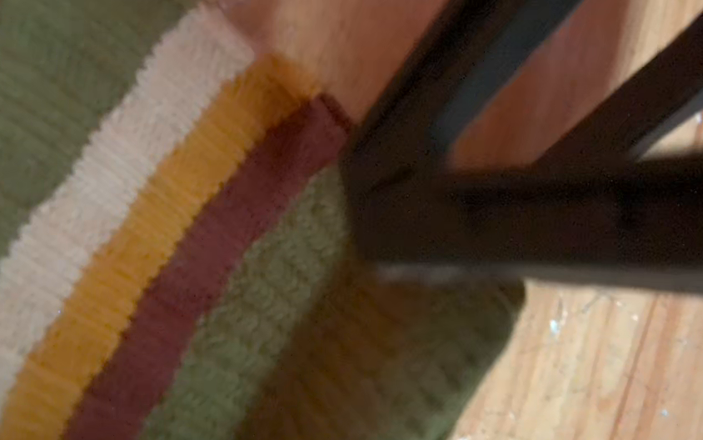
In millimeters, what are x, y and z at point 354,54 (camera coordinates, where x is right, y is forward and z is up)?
(0, 99, 27)

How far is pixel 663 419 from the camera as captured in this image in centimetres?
14.0

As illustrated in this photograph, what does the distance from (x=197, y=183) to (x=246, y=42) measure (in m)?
0.022

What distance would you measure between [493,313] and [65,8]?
0.069 metres

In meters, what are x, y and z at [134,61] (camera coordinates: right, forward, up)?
(-0.030, 0.077, 0.020)

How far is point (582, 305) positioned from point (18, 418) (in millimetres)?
110

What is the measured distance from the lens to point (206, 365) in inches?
3.23

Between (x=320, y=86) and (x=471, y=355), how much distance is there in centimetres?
4.8

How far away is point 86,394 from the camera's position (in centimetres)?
7.5

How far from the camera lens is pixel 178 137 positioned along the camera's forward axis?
80mm

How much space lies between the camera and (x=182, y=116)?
8.0cm

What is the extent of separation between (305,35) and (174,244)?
0.040 meters

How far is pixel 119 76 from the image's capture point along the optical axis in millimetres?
76

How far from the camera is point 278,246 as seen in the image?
0.283ft

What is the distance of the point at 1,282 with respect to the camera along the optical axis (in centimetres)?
7.0

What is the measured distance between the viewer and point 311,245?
8.8 centimetres

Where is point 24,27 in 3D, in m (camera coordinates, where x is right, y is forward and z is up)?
(-0.042, 0.071, 0.023)
